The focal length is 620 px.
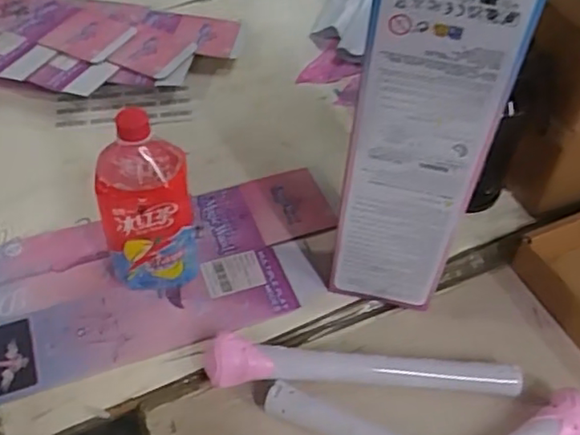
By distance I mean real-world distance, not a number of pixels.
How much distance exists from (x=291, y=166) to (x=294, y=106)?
0.134 meters

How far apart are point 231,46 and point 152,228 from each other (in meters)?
0.462

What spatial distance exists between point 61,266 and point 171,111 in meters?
0.312

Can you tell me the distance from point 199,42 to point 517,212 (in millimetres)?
540

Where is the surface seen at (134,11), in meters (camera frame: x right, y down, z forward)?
(-0.263, -0.348, 1.043)

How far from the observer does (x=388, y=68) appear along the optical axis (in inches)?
18.91

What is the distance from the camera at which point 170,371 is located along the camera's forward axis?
631 mm

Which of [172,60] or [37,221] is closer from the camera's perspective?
[37,221]

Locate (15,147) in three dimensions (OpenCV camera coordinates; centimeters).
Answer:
(-38.6, -9.9, 86.2)

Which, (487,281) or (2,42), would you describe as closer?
(487,281)

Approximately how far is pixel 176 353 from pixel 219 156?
0.298 meters

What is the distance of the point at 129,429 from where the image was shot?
0.865 metres

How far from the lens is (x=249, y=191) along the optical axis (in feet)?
2.614

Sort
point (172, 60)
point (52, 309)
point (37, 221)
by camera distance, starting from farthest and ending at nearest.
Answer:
point (172, 60)
point (37, 221)
point (52, 309)

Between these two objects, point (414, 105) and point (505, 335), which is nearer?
point (414, 105)

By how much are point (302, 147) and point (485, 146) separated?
400mm

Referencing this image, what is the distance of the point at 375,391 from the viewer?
2.047ft

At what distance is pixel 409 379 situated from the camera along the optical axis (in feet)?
2.047

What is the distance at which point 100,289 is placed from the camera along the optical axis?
68.8 centimetres

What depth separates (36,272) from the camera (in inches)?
27.74

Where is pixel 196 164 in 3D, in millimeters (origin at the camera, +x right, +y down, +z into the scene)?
(-125, -71, 828)

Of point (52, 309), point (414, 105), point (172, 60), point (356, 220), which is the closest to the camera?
point (414, 105)

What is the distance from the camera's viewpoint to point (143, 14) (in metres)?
1.038
